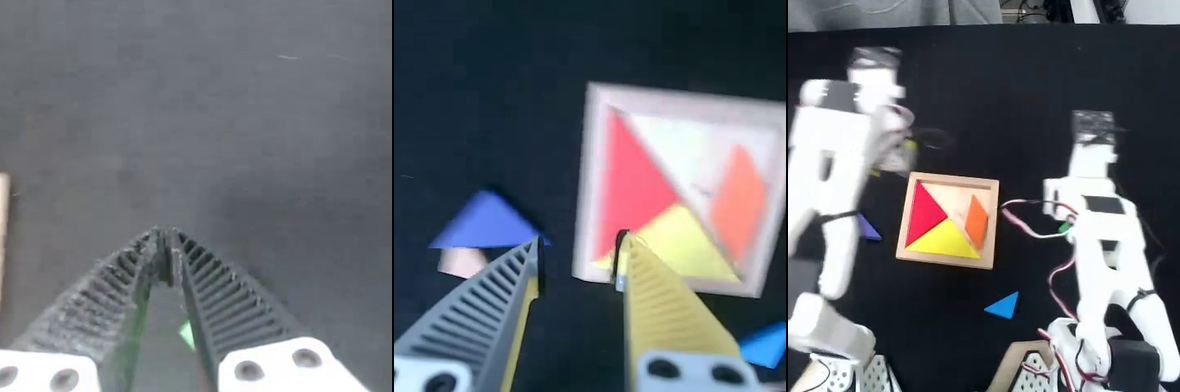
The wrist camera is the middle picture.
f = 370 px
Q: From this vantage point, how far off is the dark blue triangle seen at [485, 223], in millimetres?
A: 220 mm.
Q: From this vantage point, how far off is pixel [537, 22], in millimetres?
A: 191 mm.
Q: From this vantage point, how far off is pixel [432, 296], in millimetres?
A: 243 mm.
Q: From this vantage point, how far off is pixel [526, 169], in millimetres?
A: 218 mm.
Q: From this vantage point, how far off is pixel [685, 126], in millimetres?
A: 217 mm.
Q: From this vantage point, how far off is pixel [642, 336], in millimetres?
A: 86 mm.
